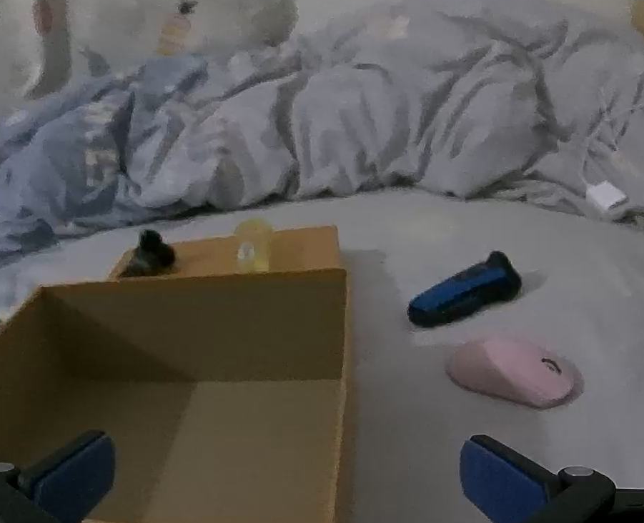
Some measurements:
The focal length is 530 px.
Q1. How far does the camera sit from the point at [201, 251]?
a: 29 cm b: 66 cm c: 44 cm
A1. b

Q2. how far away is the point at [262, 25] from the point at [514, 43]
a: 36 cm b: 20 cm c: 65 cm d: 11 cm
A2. c

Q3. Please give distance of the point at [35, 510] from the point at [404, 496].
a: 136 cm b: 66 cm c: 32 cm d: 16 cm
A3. c

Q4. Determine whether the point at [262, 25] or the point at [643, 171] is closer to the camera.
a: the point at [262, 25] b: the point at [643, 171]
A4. b

